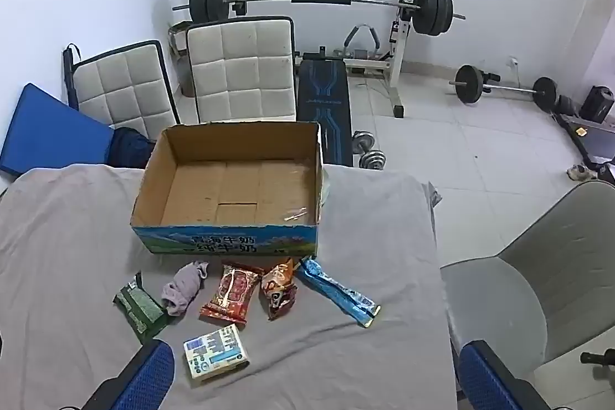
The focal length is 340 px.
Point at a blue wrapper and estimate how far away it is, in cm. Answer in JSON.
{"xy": [338, 292], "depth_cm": 50.1}
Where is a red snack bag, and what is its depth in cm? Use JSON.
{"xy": [231, 293], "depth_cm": 48.7}
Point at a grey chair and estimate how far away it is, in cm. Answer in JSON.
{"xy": [567, 267], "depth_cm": 61.9}
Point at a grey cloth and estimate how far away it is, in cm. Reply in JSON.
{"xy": [346, 394], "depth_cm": 42.9}
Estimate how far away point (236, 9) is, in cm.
136.6
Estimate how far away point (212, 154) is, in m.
0.591
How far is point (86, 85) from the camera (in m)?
0.790
